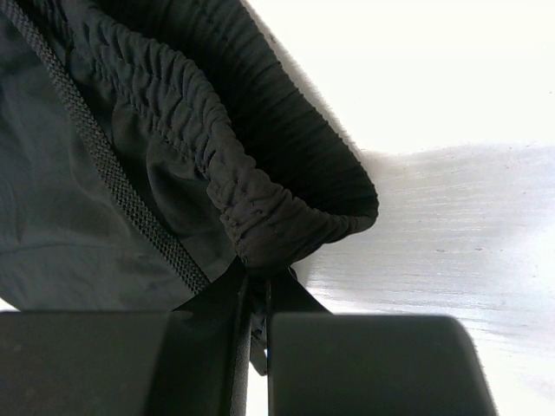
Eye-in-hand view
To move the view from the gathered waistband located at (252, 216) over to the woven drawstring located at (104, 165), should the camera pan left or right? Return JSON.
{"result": "left"}
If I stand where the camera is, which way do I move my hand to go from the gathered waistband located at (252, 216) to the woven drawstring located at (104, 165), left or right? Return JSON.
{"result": "left"}
